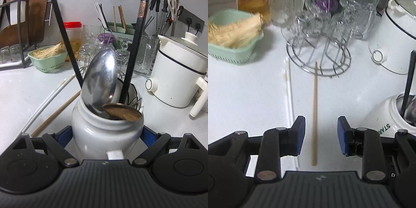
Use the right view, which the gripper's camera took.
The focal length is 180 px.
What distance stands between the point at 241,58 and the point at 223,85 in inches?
2.61

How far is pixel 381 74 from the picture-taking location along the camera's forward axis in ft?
1.546

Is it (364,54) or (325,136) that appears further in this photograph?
(364,54)

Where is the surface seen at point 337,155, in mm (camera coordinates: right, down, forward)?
(45, 92, 322)

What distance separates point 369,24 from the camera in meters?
0.445

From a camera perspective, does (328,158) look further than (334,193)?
Yes

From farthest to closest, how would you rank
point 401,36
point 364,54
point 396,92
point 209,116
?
point 364,54 > point 396,92 > point 401,36 > point 209,116

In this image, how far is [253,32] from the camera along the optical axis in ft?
1.112

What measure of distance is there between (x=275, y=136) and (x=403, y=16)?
413 millimetres

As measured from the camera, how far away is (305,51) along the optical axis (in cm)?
44.5

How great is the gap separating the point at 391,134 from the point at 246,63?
0.323 m

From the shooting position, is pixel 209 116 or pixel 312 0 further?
pixel 312 0

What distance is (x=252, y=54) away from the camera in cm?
40.3

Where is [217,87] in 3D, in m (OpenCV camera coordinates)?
(-0.188, -0.027, 0.336)

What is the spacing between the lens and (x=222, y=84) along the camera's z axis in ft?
1.123

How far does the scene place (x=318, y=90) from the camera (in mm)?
392

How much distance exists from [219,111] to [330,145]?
0.210m

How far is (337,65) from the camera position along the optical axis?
17.30 inches

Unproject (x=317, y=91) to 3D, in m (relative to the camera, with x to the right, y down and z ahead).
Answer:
(0.012, -0.027, 0.390)

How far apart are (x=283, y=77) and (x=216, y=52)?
0.502 ft

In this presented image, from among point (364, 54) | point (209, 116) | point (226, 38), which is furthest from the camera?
point (364, 54)

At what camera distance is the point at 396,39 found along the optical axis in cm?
40.7

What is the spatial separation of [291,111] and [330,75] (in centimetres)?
13.9
